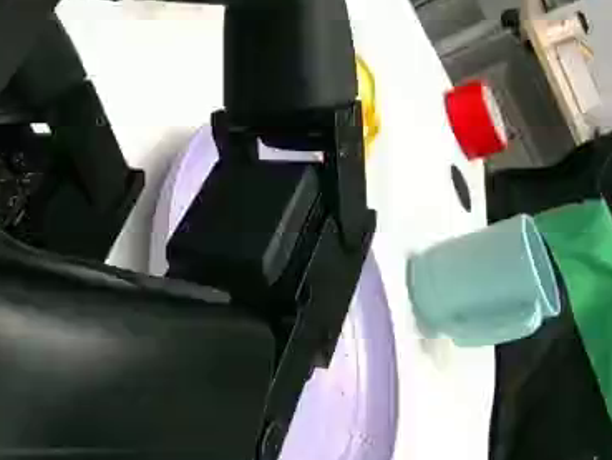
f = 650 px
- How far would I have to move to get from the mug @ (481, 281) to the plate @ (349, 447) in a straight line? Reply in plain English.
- Straight line: 18 centimeters.
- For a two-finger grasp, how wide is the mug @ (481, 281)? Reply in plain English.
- It's about 11 centimeters across.
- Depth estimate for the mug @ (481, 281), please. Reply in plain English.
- That's 46 centimeters.
